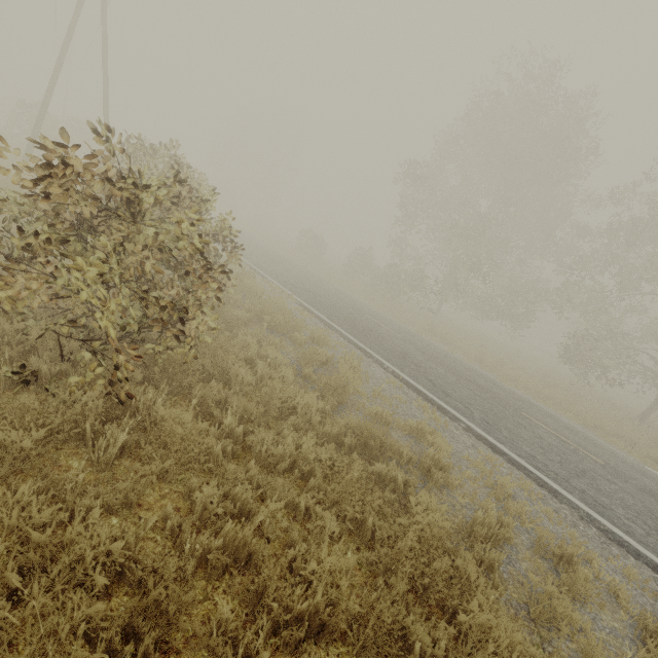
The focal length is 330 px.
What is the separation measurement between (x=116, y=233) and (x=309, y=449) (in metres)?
3.37

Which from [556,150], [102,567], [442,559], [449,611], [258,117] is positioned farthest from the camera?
[258,117]

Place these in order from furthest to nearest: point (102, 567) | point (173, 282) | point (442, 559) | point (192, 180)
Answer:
point (192, 180)
point (173, 282)
point (442, 559)
point (102, 567)

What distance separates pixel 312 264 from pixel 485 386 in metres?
18.3

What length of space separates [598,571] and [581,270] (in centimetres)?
2052

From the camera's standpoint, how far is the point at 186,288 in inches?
209

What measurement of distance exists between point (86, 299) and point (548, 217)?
2975cm

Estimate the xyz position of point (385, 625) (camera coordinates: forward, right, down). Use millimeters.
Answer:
(2596, 442, 2340)

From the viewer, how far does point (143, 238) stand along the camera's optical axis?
3637mm

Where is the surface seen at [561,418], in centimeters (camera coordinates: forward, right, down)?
(1231, 871, 337)

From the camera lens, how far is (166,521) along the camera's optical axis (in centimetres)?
310

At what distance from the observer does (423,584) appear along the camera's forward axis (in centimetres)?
341

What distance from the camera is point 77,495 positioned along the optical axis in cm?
302

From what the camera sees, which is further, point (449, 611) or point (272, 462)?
point (272, 462)

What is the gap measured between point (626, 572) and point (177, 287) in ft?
26.1

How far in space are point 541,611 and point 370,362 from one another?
257 inches

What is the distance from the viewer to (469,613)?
9.89 ft

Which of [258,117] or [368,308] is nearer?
[368,308]

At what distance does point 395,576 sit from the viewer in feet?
10.8

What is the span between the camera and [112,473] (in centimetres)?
336

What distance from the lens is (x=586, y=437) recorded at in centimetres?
1098

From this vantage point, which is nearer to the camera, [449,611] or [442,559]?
[449,611]

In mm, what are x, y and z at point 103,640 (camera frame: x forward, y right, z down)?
(1985, -1362, 1877)
